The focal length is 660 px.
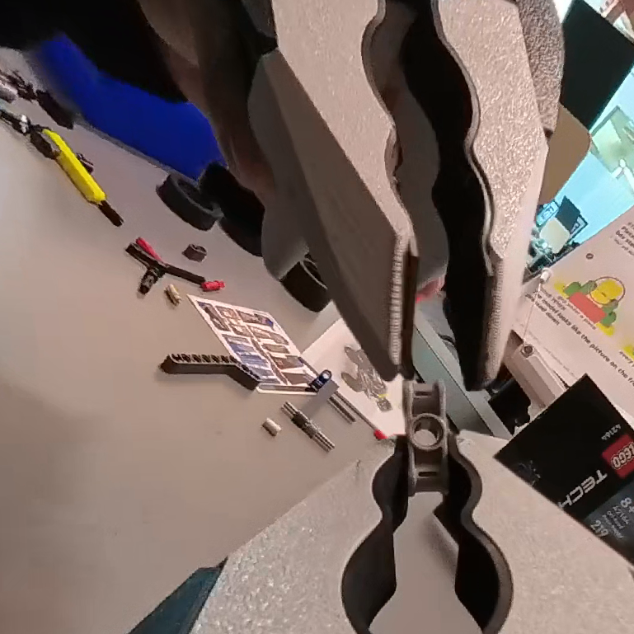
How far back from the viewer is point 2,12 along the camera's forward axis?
266 mm

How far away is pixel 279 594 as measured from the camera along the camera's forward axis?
8.4cm

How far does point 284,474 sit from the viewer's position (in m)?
0.36

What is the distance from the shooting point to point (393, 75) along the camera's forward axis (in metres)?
0.20

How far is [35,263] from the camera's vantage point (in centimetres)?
36.3
